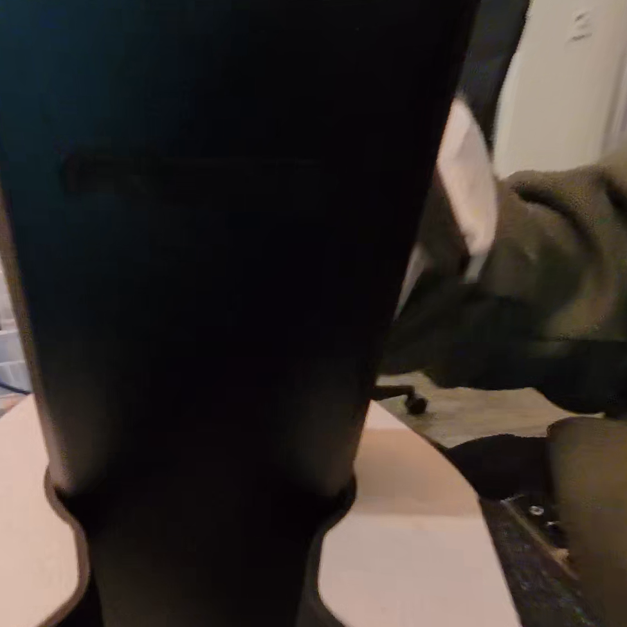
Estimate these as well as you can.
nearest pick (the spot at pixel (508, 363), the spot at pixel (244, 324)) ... The spot at pixel (244, 324).
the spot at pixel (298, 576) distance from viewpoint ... 8.8 cm.
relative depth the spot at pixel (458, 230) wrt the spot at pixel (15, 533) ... 3.9 cm.
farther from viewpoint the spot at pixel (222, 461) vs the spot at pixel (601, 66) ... The spot at pixel (601, 66).
